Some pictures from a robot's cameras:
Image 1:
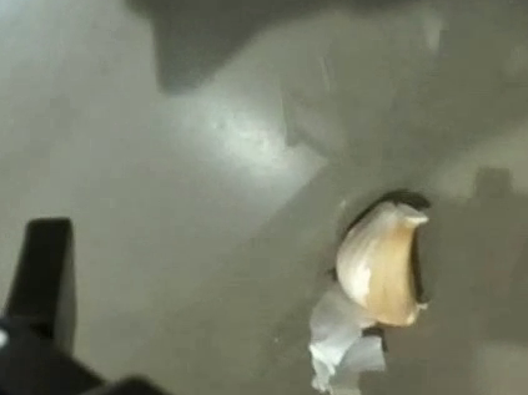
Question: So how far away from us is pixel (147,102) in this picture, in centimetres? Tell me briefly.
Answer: Approximately 20.5cm.

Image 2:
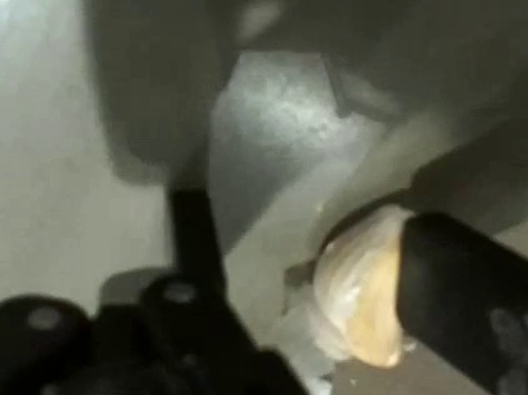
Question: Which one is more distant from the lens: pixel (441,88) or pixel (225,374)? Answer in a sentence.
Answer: The more distant is pixel (441,88).

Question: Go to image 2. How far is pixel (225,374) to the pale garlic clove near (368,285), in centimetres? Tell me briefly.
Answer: Roughly 7.6cm.

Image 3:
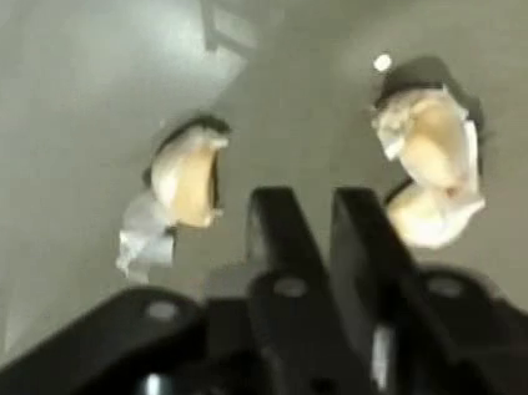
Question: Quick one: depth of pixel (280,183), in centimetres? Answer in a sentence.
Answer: The camera is 27.7cm from pixel (280,183).

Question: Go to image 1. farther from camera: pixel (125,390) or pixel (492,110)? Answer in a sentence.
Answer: The more distant is pixel (492,110).

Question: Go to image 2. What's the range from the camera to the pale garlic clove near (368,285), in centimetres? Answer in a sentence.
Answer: The camera is 17.2cm from the pale garlic clove near (368,285).

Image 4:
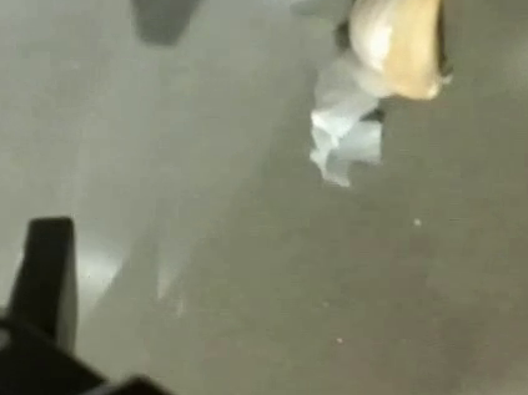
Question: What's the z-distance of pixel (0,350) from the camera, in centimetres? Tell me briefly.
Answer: 11.1cm or so.

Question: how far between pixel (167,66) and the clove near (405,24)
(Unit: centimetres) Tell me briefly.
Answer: Estimated: 5.1cm.

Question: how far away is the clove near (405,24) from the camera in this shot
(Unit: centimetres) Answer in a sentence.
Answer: The clove near (405,24) sits about 18.1cm away.

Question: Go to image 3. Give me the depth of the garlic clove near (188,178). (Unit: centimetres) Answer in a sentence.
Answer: The camera is 25.7cm from the garlic clove near (188,178).

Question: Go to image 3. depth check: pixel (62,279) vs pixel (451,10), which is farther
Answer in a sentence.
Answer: My answer is pixel (62,279).

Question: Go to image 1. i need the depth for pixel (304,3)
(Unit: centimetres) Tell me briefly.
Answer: Estimated at 19.4cm.

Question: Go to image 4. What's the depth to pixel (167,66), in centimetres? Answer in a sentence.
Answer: It's roughly 19.9cm from the lens.

